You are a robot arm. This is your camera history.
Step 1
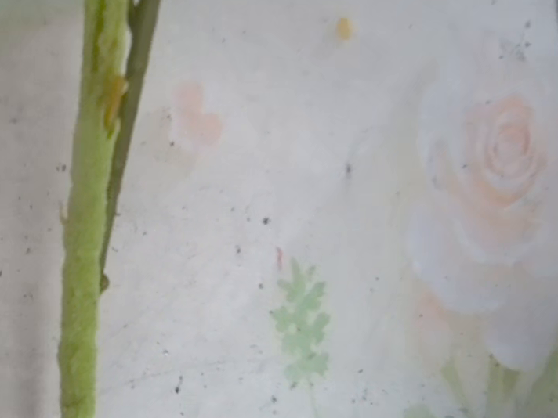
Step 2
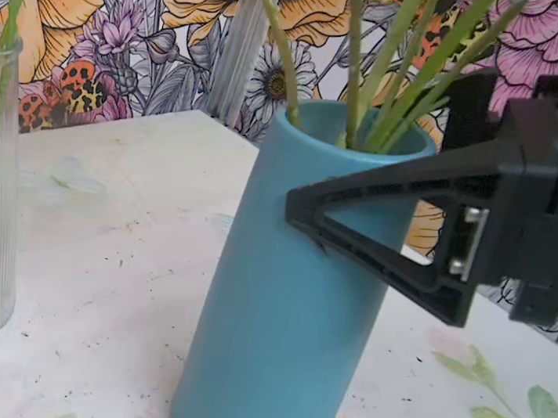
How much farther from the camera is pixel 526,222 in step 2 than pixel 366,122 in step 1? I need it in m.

0.044 meters

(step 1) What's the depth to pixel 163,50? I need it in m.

0.140 meters

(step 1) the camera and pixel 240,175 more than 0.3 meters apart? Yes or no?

no

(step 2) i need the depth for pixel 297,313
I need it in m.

0.283 meters

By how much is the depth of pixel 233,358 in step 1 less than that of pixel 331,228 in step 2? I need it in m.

0.106 meters

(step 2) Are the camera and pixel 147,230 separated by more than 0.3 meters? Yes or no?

yes

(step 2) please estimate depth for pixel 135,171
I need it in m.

0.647 meters

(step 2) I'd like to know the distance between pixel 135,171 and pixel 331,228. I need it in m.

0.439 meters

